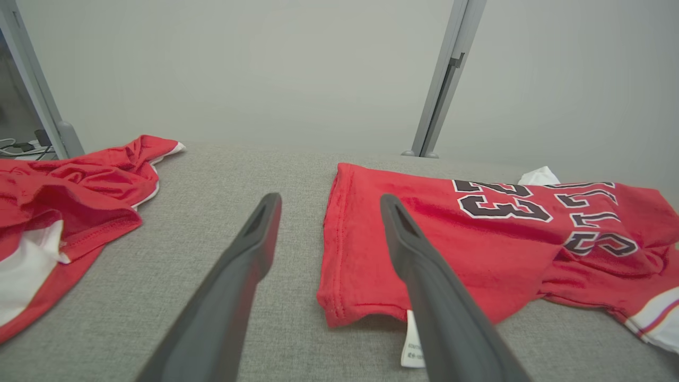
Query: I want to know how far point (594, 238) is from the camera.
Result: Roughly 22 cm.
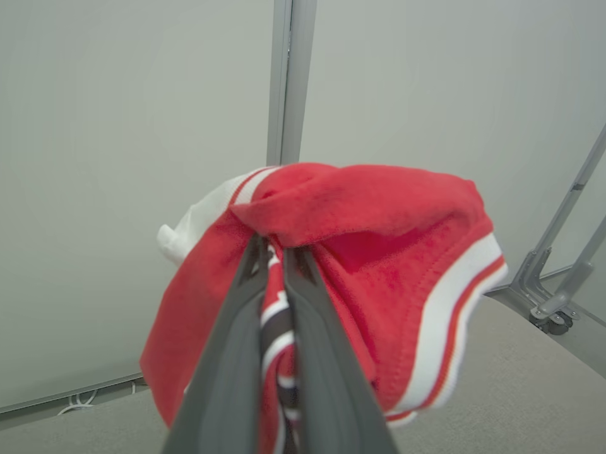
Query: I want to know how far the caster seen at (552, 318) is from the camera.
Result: Roughly 107 cm.
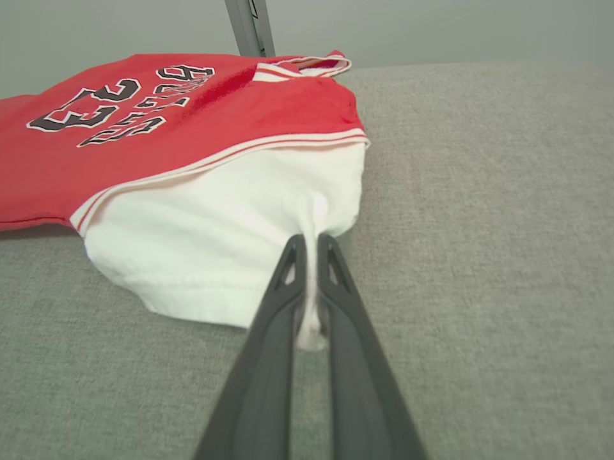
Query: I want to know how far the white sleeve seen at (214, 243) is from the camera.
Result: Roughly 14 cm.
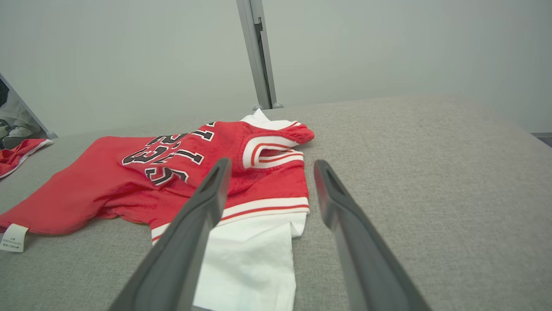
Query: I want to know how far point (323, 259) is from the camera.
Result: Roughly 18 cm.
